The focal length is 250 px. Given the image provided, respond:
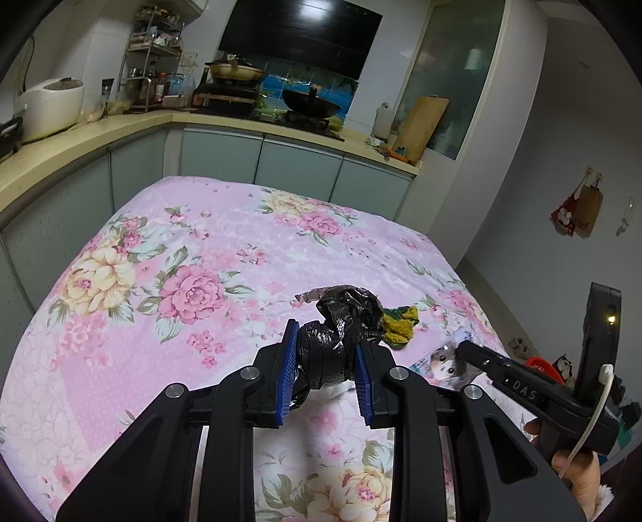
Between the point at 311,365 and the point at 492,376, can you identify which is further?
the point at 492,376

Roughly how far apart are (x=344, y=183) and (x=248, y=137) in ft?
1.593

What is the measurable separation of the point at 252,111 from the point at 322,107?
35.1cm

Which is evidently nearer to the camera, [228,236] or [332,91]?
[228,236]

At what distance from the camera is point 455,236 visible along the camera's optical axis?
1062mm

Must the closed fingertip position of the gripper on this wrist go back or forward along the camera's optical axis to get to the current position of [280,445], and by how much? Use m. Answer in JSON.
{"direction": "forward", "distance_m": 0.019}

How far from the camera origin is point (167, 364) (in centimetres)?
17.0

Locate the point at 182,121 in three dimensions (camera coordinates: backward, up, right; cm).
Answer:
(-79.3, 61.4, -58.2)

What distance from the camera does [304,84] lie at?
1224mm

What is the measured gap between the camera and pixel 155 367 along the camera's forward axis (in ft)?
0.538

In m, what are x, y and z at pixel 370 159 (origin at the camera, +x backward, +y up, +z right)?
(-1.056, 0.498, 0.229)

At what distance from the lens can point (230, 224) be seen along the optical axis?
361mm

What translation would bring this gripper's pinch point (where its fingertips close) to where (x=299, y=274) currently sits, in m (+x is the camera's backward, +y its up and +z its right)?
(-0.192, 0.025, -0.028)

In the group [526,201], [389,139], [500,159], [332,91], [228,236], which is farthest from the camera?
[526,201]

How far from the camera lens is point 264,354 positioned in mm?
87

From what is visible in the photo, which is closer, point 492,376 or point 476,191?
point 492,376

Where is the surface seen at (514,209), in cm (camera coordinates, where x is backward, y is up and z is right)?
(-174.5, 53.4, 181.1)

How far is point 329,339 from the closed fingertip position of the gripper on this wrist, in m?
0.020

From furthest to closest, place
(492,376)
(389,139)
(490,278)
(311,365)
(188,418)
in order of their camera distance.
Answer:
(490,278), (389,139), (492,376), (311,365), (188,418)

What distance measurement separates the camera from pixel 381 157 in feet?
3.450

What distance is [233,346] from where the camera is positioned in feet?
0.689

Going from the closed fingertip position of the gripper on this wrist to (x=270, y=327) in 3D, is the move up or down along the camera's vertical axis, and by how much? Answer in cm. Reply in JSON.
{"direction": "down", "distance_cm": 2.7}

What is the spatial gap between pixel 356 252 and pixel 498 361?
0.294 m

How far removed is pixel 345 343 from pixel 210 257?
0.788ft

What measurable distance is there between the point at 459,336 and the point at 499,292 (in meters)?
2.299

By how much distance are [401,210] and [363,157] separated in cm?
35.7

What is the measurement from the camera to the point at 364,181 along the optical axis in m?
1.121
